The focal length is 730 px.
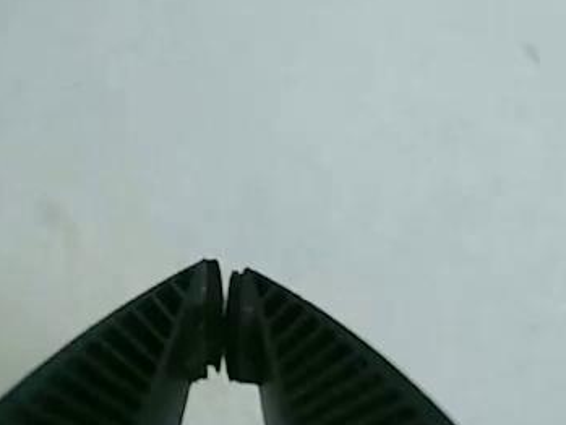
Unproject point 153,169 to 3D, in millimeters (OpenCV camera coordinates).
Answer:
(-53, -17, 295)

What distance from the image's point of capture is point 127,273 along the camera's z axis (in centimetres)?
27.9

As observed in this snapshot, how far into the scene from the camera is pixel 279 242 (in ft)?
0.92

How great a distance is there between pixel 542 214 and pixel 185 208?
0.14 metres

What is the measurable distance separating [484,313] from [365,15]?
13.8 centimetres

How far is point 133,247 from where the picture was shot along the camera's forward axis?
282 millimetres

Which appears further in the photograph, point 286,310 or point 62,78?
point 62,78

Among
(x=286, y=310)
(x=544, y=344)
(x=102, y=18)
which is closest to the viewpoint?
(x=286, y=310)

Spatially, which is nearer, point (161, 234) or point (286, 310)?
point (286, 310)

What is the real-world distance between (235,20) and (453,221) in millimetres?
130

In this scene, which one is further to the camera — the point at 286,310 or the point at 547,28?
the point at 547,28

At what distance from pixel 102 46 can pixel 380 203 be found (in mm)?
141

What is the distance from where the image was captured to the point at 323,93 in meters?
0.30

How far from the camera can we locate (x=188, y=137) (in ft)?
0.98

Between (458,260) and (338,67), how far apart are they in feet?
0.32

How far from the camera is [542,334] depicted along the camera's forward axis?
26.2 centimetres

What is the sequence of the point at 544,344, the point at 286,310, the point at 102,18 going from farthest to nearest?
the point at 102,18 → the point at 544,344 → the point at 286,310

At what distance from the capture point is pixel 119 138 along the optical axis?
0.988ft

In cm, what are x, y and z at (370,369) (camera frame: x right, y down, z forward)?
(1.3, 2.3, 10.7)

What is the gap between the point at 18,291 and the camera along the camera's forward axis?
27.8cm

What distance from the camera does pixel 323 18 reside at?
12.58 inches

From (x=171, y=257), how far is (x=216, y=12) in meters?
0.12

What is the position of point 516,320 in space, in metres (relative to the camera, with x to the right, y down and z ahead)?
(0.083, 0.039, 0.264)
